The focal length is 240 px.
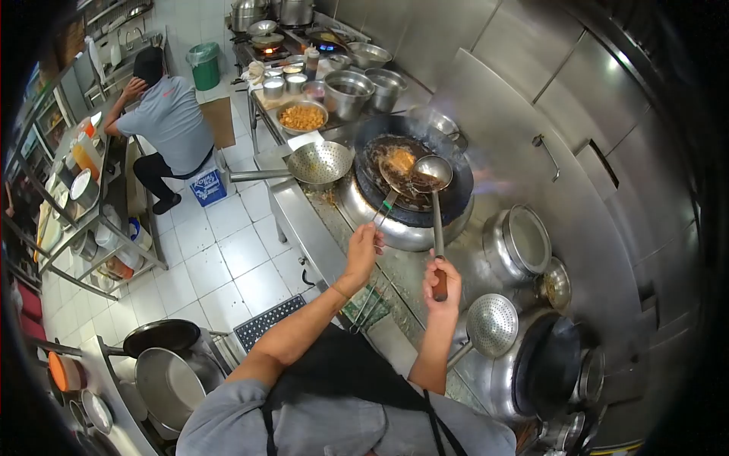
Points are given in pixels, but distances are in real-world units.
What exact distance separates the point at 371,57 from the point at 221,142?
4.640 feet

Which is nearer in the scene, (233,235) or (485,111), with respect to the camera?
(485,111)

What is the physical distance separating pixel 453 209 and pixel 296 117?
0.731m

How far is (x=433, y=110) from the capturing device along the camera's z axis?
110.4 cm

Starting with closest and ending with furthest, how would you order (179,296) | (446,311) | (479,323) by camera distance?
(446,311) → (479,323) → (179,296)

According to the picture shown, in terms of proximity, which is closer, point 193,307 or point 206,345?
point 206,345

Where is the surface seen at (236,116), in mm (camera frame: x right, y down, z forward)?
(-1186, -988, 1847)

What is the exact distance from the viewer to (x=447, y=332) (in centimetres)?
40.3

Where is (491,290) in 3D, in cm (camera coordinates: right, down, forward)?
(53.0, 28.7, 81.5)

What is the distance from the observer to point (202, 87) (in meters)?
1.656

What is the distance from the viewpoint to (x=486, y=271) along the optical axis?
33.63 inches

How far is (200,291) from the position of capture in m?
1.174

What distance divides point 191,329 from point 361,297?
2.506 feet

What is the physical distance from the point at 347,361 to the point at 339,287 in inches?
35.67

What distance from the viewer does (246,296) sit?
4.110ft

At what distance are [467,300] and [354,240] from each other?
1.933 feet

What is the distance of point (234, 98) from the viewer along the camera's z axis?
190.9 cm

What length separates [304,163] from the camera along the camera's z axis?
84.4 centimetres

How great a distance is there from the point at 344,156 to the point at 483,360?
3.064ft

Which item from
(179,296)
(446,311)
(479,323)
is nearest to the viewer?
(446,311)

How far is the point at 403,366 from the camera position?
1.858 ft

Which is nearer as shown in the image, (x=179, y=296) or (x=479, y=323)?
(x=479, y=323)

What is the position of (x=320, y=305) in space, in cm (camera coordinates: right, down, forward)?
(-7.4, 15.6, 40.2)
